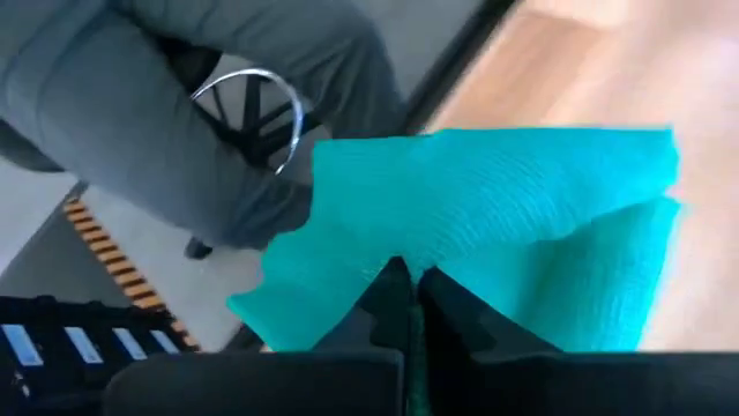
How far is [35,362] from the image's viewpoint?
26.2cm

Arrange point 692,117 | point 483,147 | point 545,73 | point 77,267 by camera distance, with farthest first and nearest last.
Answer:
point 77,267
point 545,73
point 692,117
point 483,147

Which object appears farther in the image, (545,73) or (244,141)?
(244,141)

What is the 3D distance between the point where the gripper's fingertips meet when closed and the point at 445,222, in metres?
0.018

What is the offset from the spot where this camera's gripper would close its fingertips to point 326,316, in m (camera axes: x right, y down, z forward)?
(-0.026, 0.015, 0.008)

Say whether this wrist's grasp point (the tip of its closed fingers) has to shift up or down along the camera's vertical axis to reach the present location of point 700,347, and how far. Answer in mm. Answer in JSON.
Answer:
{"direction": "down", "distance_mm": 35}

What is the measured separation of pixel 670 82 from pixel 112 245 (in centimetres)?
154.2

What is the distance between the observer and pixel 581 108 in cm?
18.8

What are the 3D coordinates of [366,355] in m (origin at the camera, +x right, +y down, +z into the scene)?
(-0.001, 0.014, 0.036)

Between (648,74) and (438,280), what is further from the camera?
(648,74)

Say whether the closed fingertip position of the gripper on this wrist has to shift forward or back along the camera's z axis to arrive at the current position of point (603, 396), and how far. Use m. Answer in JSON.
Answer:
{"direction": "back", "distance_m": 0.072}

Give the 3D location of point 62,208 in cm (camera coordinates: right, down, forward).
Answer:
(-115.7, -0.2, 136.6)

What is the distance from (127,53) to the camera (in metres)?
0.483

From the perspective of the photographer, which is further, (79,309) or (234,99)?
(234,99)

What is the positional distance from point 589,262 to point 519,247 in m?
0.021

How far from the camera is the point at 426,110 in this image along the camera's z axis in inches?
8.43

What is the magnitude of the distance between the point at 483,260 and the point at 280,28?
48.7cm

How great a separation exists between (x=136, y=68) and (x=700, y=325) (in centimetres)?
60.2

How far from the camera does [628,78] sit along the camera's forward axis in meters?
0.185

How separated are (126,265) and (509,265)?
1431 millimetres

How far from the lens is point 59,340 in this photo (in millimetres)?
291

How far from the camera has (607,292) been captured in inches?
4.36

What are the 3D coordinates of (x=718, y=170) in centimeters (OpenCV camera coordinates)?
(14.7, -1.7, 16.0)

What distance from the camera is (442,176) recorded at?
0.116m

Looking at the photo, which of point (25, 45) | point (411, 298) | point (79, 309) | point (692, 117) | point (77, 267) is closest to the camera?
point (411, 298)

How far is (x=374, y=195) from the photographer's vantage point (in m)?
0.123

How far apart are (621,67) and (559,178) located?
12.6 centimetres
